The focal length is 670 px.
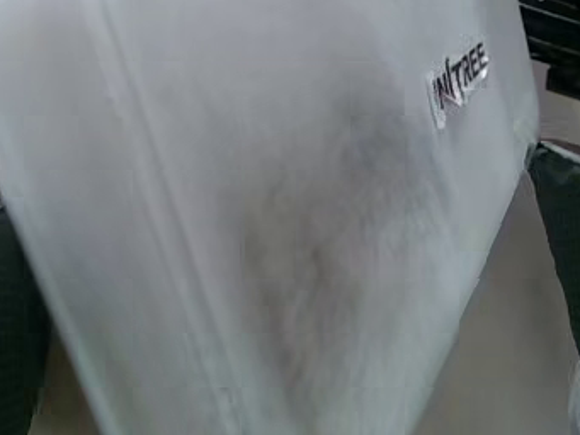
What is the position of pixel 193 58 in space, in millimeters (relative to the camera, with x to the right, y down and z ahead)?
(-10, -16, 67)

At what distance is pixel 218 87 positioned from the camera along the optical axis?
0.229ft

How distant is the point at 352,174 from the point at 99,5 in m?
0.043

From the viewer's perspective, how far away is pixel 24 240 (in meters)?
0.073

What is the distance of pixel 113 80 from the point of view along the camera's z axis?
2.36 inches

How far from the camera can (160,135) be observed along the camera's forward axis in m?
0.062

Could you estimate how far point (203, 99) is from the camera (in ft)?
0.221

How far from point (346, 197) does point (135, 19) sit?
3.8 centimetres

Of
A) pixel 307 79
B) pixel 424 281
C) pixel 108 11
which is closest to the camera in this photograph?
pixel 108 11

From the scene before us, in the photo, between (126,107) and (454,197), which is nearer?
(126,107)

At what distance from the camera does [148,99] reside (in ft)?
0.201

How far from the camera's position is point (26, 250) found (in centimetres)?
7.4

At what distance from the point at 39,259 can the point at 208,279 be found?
0.068 feet

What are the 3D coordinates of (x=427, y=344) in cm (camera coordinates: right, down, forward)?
(2.0, 1.9, 10.4)

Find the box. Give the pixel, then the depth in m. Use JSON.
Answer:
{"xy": [261, 177], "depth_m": 0.074}

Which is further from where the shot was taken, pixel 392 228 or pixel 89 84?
pixel 392 228

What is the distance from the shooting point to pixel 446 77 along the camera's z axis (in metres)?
0.122
